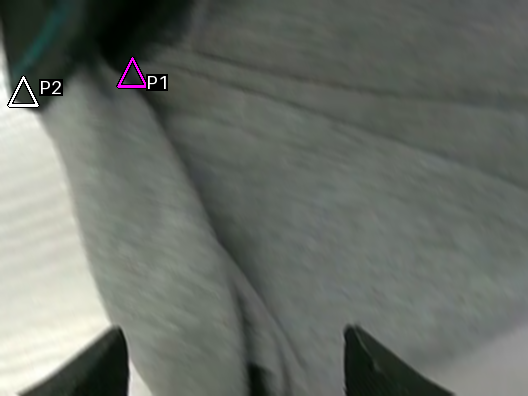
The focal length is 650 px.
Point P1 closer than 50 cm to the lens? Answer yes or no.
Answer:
Yes.
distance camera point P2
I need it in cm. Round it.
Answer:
17 cm.
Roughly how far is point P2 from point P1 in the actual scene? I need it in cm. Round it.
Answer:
4 cm.
